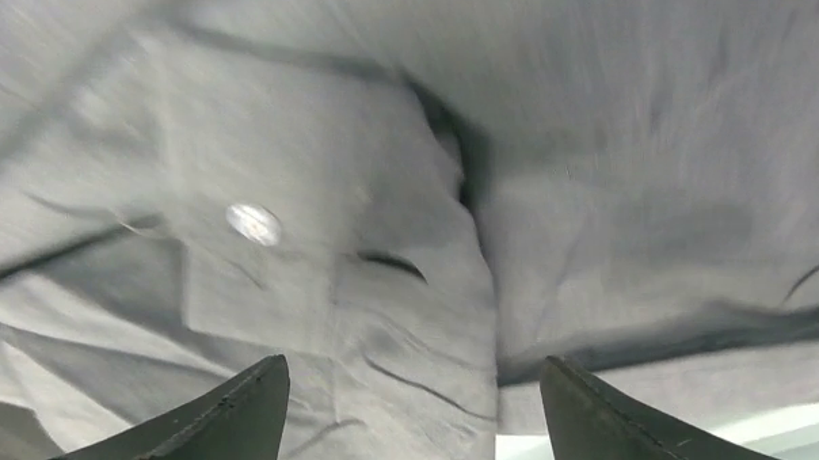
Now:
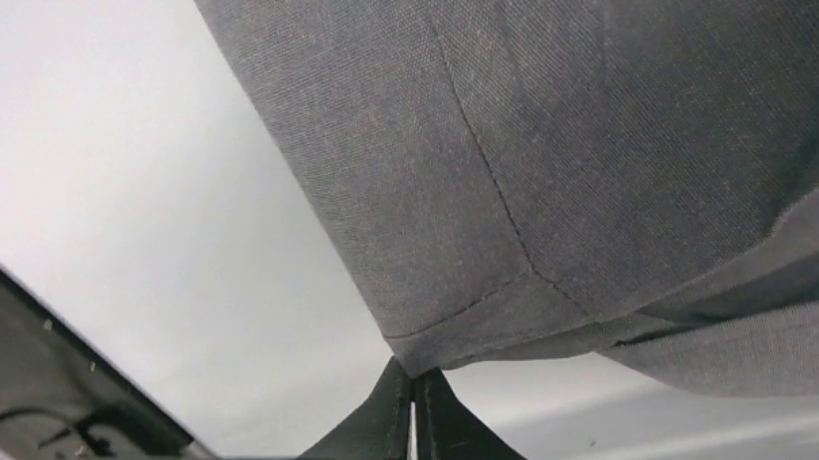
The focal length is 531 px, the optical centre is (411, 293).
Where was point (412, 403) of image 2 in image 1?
on the gripper
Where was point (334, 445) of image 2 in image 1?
on the gripper
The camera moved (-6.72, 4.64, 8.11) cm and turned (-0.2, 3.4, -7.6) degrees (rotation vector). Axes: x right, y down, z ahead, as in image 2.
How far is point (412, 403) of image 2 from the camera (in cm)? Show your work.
Same point in image 1: it moves with the camera, so can't triangulate
Estimated depth ≈ 10.9 cm
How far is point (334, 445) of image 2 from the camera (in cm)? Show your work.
Same point in image 1: it moves with the camera, so can't triangulate
Estimated depth ≈ 8.3 cm
